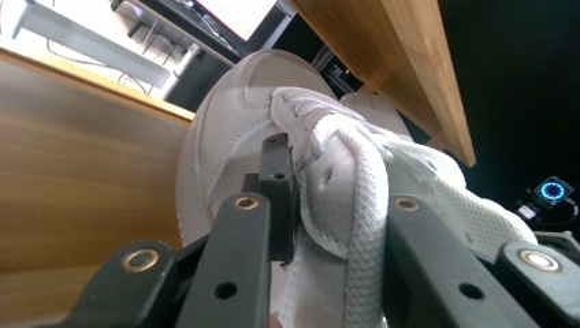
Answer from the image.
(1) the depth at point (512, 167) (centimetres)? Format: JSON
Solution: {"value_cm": 103.6}
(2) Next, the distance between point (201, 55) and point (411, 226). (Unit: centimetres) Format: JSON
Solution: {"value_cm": 185.8}
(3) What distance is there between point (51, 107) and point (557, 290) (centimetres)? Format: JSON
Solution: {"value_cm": 27.9}
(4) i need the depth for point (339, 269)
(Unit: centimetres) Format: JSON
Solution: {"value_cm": 8.1}
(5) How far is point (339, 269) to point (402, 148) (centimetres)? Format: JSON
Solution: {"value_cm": 5.8}
